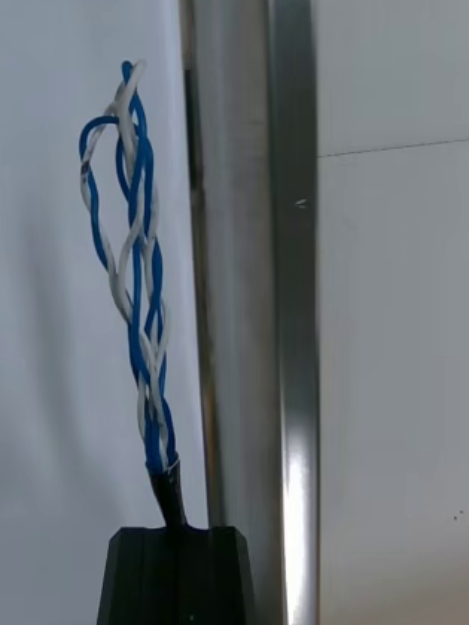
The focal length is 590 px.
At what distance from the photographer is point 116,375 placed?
6.47 inches

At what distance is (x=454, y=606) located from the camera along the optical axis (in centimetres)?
25.1

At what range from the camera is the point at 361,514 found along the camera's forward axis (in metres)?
0.218

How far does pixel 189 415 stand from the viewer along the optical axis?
0.177 meters

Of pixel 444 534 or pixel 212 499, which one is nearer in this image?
pixel 212 499

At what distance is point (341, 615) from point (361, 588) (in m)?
0.012

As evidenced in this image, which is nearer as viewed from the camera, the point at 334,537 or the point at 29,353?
the point at 29,353

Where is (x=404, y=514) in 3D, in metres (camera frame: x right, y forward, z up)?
(0.061, 0.225, -0.072)

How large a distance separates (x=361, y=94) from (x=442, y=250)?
0.059 meters

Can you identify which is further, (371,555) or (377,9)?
(371,555)

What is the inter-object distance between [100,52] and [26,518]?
129mm

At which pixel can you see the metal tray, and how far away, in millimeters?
(286, 158), 131 millimeters

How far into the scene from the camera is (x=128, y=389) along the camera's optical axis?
0.547 feet

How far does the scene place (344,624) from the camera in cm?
23.3

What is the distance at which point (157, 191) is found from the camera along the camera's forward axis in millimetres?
151

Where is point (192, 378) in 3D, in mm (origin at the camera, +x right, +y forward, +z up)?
(-12, 173, -19)

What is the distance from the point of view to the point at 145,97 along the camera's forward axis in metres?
0.143

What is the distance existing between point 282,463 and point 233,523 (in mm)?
41
